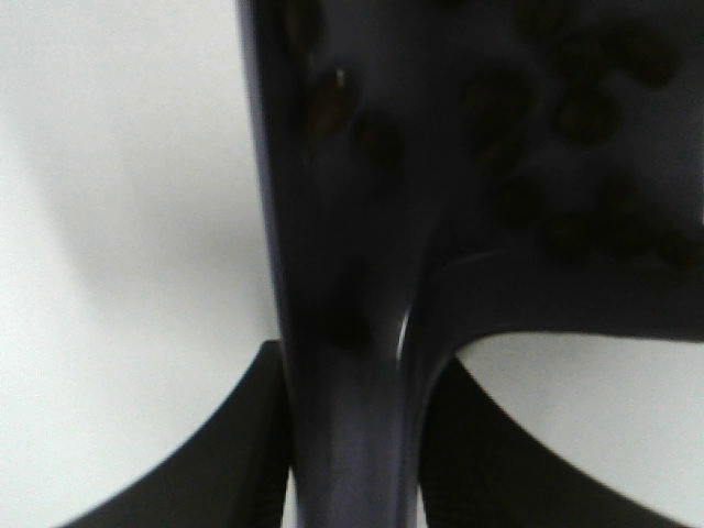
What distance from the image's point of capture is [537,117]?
0.11m

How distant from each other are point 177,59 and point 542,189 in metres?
0.08

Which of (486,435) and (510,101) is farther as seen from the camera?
(510,101)

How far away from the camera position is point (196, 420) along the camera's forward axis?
0.17m

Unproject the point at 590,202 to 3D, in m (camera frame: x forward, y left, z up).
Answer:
(0.114, -0.050, 0.008)

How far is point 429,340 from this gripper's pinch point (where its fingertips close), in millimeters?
23

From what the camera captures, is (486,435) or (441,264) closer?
(486,435)

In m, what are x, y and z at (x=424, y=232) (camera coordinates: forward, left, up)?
(0.122, -0.017, 0.002)

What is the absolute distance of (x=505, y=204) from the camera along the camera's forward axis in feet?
0.38

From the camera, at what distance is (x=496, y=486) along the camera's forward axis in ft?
0.22

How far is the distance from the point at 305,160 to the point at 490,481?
0.07 m

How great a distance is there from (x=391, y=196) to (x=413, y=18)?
3.6 centimetres

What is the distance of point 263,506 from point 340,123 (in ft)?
0.23

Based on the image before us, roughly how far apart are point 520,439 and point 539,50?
0.07m

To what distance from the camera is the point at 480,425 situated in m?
0.08

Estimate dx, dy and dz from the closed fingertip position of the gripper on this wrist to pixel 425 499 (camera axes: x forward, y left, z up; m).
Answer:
(-0.014, -0.015, -0.019)

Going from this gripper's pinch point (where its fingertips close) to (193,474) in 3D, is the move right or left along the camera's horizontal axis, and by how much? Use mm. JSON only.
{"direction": "left", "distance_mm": 20}

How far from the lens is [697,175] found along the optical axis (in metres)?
0.11

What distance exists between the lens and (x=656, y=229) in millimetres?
114

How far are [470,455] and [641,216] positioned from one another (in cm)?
6.7

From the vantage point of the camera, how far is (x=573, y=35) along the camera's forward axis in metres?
0.10

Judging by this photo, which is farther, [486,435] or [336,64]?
[336,64]

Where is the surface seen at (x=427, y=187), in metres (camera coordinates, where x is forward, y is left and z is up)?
(0.117, -0.017, 0.011)

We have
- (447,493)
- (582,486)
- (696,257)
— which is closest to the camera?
(582,486)

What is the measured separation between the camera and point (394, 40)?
4.14 inches

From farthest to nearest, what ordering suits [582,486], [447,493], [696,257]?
[696,257]
[447,493]
[582,486]
